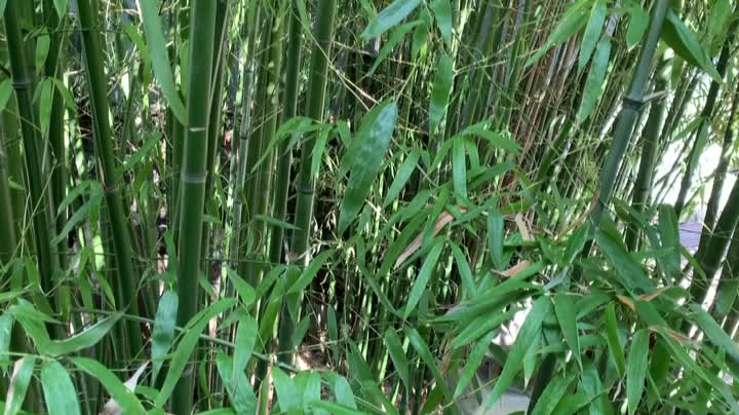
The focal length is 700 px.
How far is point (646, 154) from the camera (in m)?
0.977
